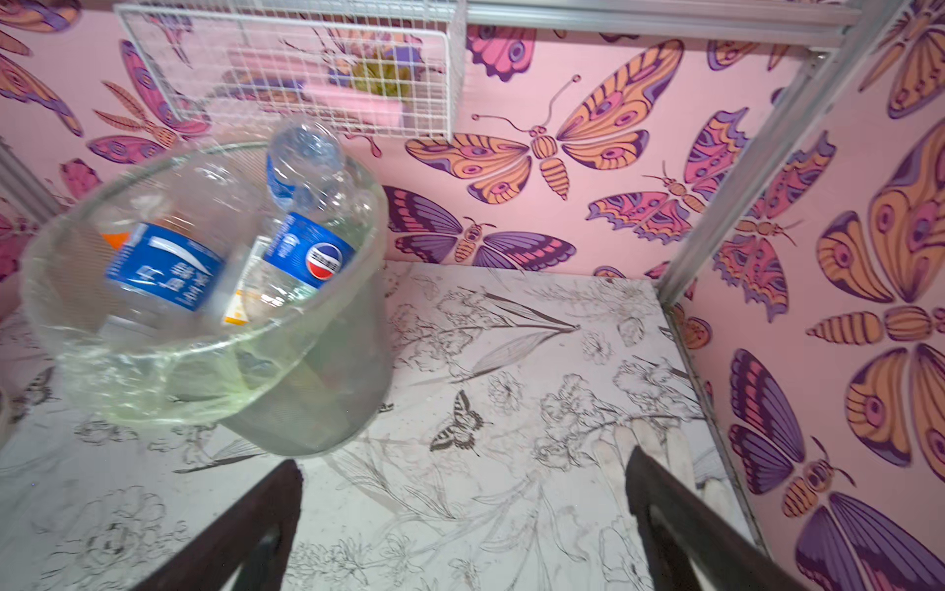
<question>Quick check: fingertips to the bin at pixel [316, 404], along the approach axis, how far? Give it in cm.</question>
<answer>about 19 cm</answer>
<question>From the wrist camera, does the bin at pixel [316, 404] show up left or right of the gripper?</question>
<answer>left</answer>
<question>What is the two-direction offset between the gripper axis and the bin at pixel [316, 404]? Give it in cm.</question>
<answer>left 15 cm, then down 17 cm</answer>
